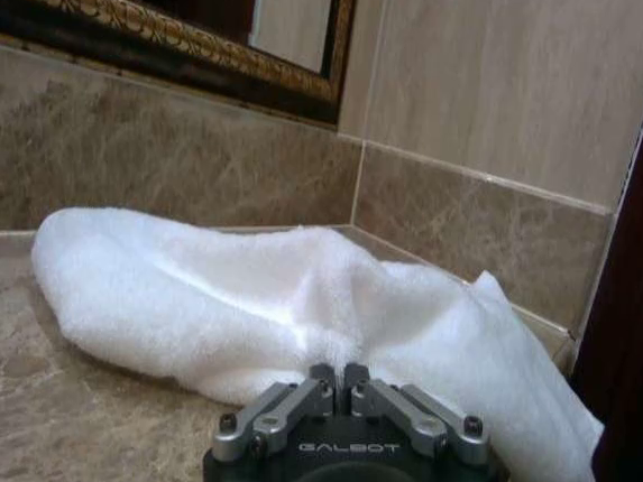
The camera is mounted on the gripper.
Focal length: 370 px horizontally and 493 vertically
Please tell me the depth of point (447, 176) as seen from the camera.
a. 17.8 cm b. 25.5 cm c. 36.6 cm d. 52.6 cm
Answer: d. 52.6 cm
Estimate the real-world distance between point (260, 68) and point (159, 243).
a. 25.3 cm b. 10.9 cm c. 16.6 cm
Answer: a. 25.3 cm
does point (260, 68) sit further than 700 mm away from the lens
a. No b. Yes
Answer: a. No
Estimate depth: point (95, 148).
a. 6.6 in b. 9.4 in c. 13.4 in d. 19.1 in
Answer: c. 13.4 in
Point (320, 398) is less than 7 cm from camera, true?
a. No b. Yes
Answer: a. No
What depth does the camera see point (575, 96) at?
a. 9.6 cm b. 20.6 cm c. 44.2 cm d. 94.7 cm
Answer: c. 44.2 cm
